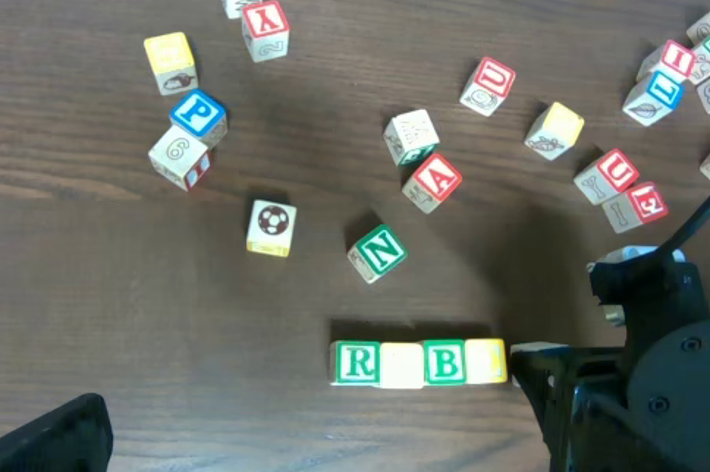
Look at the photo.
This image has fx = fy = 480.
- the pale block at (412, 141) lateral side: right
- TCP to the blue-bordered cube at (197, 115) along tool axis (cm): 27.7
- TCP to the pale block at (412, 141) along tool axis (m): 0.293
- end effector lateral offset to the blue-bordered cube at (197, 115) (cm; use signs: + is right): -9.9
